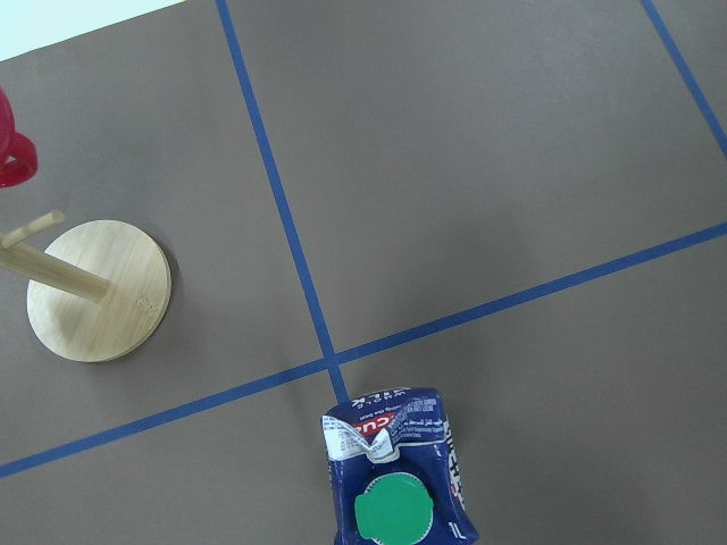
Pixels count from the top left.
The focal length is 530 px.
Q: How far away from the viewer does the spot at column 232, row 117 sit?
A: 51.1cm
Q: Tell me the distance between the spot at column 111, row 218 and the spot at column 232, row 117.
A: 14.8cm
Q: From the camera's viewpoint, is the spot at column 434, row 510 closer in than the spot at column 89, row 218?
A: yes
Q: How far does the camera sit from the spot at column 125, row 377?
A: 45.8cm
Q: Camera distance of the spot at column 205, row 446?
A: 44.2cm
Q: How far away does the spot at column 592, row 150 sit from the point where this was shot?
A: 48.5cm
Q: Next, the distance between the spot at column 205, row 446 and the spot at column 125, row 377.
A: 9.4cm
